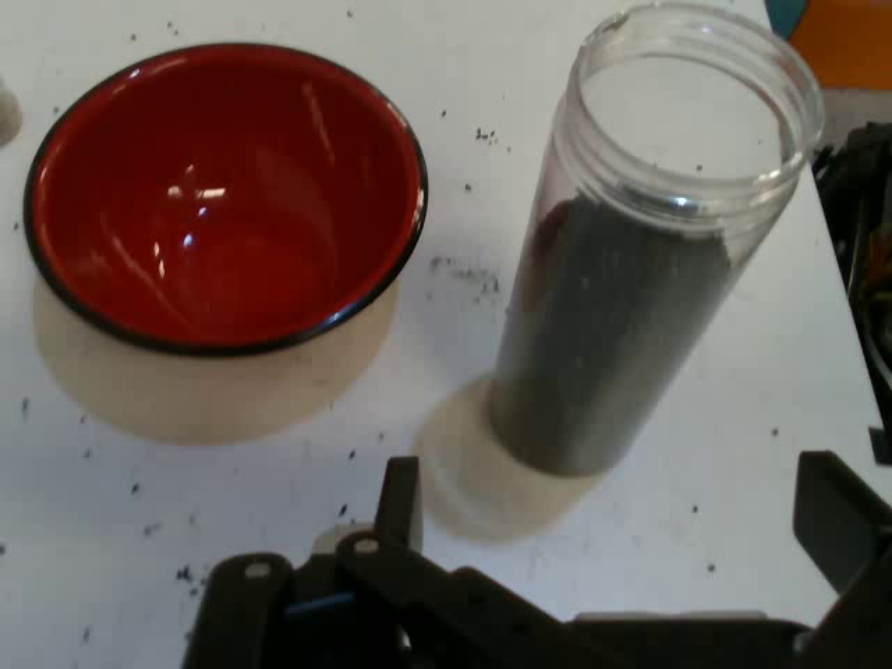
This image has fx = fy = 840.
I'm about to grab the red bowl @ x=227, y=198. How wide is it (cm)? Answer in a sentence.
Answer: The red bowl @ x=227, y=198 is roughly 15.2 cm across.
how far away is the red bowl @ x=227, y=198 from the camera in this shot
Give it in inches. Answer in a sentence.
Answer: The distance between the lens and the red bowl @ x=227, y=198 is 15.5 in.
